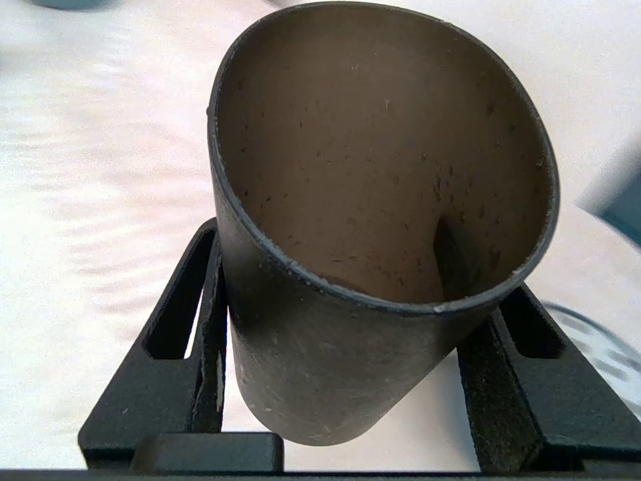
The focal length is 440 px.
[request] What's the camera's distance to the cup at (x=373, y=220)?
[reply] The cup at (x=373, y=220) lies at roughly 17.4 centimetres from the camera.
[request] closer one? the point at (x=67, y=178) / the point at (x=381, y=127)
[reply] Between the point at (x=67, y=178) and the point at (x=381, y=127), the one more in the foreground is the point at (x=381, y=127).
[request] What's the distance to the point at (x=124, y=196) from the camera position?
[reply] From the look of it, the point at (x=124, y=196) is 36.9 centimetres from the camera.
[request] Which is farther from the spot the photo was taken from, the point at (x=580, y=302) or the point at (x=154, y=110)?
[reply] In this photo, of the point at (x=580, y=302) and the point at (x=154, y=110), the more distant one is the point at (x=154, y=110).
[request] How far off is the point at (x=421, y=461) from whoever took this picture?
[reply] Measured from the camera, the point at (x=421, y=461) is 26.2 centimetres away.
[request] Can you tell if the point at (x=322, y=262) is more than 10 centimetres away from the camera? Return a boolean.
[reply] True
